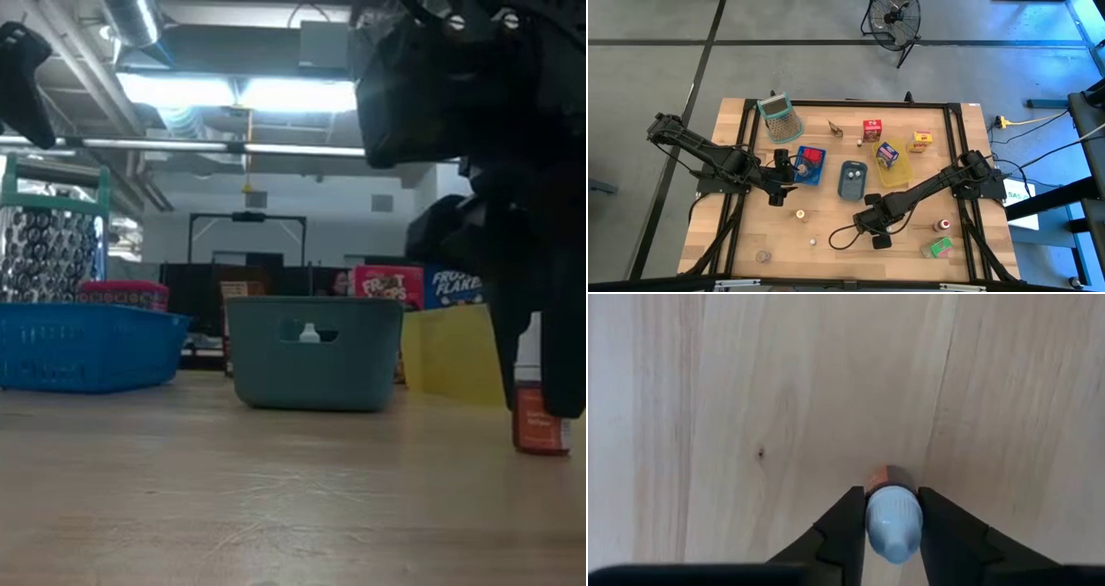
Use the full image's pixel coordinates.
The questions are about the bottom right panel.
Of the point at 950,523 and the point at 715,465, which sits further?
the point at 715,465

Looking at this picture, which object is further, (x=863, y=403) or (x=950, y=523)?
(x=863, y=403)

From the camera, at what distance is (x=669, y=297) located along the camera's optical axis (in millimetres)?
125

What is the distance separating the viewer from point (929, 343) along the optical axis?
11.2 centimetres

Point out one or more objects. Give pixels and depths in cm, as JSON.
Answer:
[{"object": "table", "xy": [751, 392], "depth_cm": 12.5}]

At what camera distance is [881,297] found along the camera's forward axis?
113 millimetres

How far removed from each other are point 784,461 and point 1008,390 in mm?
89

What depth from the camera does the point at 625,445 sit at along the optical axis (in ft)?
0.447

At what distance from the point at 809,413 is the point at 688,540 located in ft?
0.258

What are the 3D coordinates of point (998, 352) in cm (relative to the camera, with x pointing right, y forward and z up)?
(5.5, 10.9, 3.1)

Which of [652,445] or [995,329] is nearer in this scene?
[995,329]

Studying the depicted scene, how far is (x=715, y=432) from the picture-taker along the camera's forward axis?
129 mm

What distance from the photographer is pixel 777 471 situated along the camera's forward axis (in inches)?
5.01

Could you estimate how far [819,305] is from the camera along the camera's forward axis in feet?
0.382

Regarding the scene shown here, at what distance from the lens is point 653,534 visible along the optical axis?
140mm

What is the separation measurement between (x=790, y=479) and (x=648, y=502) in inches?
2.57

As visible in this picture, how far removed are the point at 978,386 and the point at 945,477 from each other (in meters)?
0.036

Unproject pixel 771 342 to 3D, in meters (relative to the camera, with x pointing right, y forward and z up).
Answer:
(-0.028, 0.121, 0.037)
